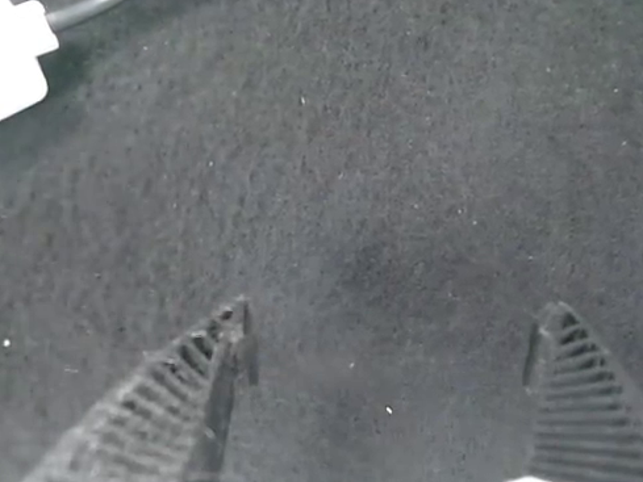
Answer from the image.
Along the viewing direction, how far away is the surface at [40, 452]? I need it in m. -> 0.157
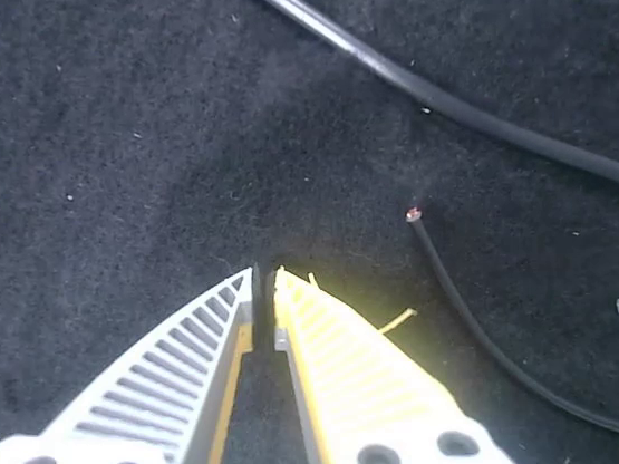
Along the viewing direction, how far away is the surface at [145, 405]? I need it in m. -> 0.083
